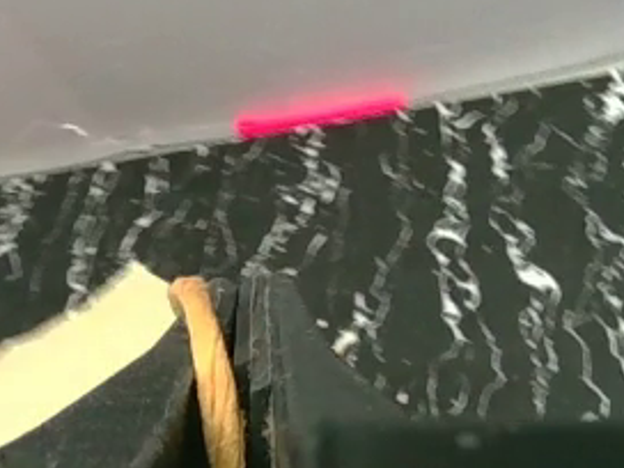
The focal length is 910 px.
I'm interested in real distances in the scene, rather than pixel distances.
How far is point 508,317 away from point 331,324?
0.129 metres

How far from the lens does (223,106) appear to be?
81.9 centimetres

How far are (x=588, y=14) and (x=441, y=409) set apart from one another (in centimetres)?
31.9

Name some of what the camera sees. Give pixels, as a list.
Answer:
- thin cord (223, 425)

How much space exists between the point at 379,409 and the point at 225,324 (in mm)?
47

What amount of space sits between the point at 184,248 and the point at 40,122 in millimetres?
228

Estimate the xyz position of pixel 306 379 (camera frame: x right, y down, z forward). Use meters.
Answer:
(-0.001, 0.016, 0.102)

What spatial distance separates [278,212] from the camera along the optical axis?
746 millimetres

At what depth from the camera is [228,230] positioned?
75.8 centimetres

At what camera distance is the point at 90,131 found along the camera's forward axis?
87.8cm

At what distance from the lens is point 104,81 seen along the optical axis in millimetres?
815

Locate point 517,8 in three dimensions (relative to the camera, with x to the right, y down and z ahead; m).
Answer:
(0.156, -0.173, 0.684)

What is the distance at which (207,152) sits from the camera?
32.35 inches

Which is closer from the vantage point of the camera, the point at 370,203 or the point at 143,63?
the point at 370,203

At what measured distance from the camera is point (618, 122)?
0.661 metres

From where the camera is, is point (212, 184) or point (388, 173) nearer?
point (388, 173)

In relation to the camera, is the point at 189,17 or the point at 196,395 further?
the point at 189,17

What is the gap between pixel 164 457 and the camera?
8.3 cm
